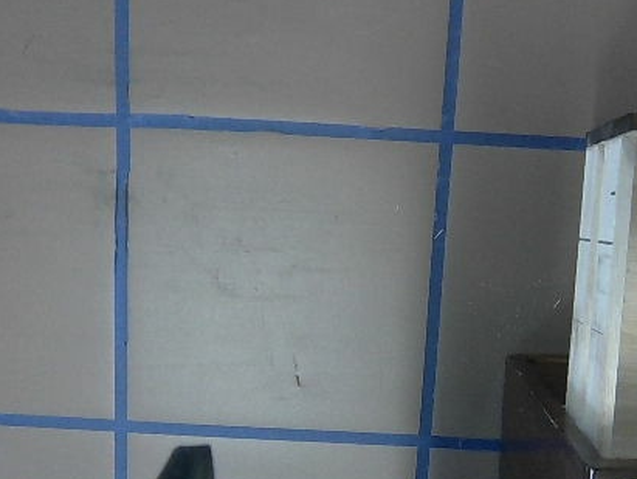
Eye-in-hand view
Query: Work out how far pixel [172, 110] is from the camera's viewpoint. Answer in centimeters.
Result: Estimated at 55.0 centimeters.
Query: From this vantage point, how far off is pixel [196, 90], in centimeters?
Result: It's 54.7 centimeters away.
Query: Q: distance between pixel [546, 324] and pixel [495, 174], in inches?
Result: They're about 4.8 inches apart.
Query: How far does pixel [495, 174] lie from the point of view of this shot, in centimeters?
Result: Roughly 53.6 centimeters.
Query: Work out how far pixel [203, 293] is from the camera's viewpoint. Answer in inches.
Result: Around 22.1 inches.
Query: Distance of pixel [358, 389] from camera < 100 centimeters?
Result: Yes
